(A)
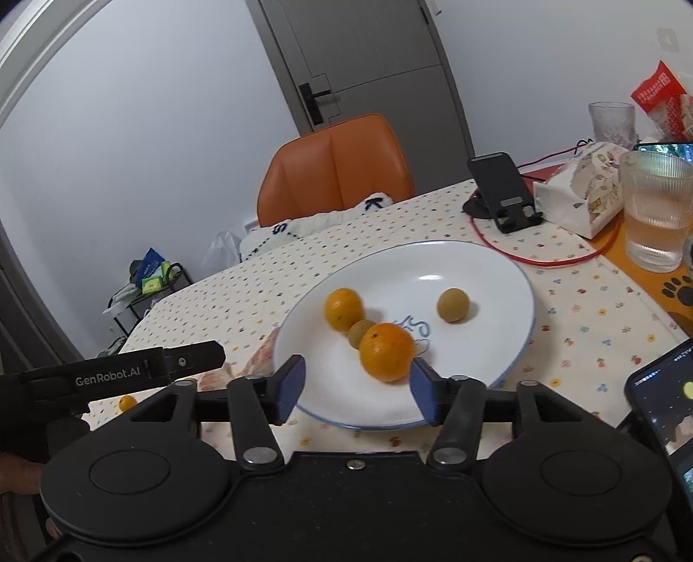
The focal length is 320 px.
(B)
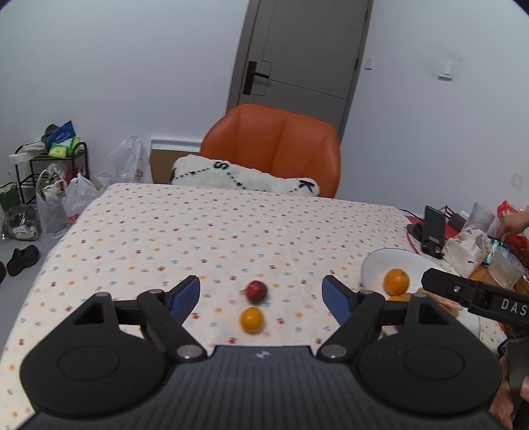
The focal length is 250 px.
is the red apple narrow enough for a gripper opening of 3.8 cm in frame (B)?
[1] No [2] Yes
2
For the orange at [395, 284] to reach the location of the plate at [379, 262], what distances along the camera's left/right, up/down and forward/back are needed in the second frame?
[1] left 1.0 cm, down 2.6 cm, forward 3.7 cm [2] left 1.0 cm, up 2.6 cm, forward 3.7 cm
2
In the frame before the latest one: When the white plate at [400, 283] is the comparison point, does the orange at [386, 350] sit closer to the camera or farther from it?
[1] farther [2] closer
2
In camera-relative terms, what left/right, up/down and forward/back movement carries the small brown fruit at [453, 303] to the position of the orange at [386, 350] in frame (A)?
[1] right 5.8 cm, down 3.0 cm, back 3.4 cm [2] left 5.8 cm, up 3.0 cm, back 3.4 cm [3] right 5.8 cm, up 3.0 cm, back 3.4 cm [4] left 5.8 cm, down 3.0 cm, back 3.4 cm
4
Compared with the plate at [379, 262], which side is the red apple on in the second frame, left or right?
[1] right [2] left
2
